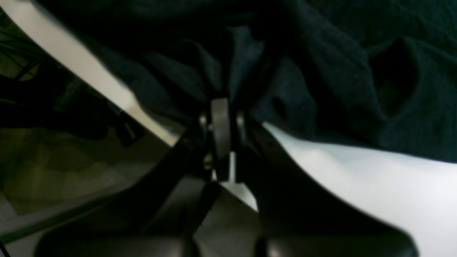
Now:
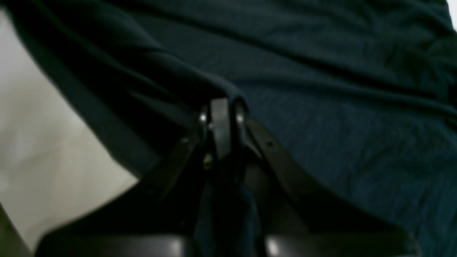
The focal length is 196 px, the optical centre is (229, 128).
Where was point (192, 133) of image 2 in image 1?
on the gripper
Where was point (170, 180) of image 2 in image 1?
on the gripper
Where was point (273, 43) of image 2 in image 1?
out of view
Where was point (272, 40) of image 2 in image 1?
out of view
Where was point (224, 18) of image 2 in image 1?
out of view
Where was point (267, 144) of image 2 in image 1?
on the gripper
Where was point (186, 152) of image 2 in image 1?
on the gripper
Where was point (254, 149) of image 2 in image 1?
on the gripper
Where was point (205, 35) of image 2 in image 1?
out of view
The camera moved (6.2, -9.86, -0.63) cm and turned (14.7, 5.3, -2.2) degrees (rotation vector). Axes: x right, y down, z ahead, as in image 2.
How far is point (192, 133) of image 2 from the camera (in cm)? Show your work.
Same point in image 1: it moves with the camera, so can't triangulate
Depth: about 9.0 cm
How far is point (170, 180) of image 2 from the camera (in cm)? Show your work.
Same point in image 1: it moves with the camera, so can't triangulate
Depth: about 6.2 cm
